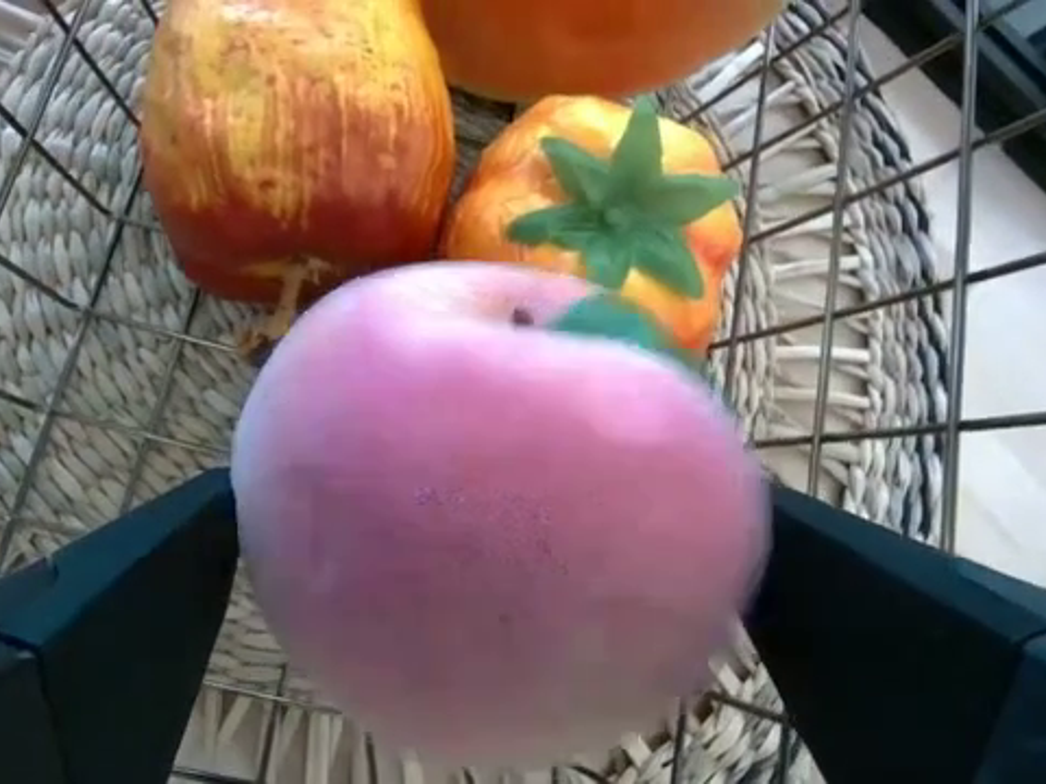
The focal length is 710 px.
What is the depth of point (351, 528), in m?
0.08
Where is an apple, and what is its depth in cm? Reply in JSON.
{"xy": [500, 478], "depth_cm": 7.6}
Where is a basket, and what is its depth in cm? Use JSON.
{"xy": [16, 301], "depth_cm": 19.0}
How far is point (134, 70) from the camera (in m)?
0.21
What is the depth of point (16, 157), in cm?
19.6
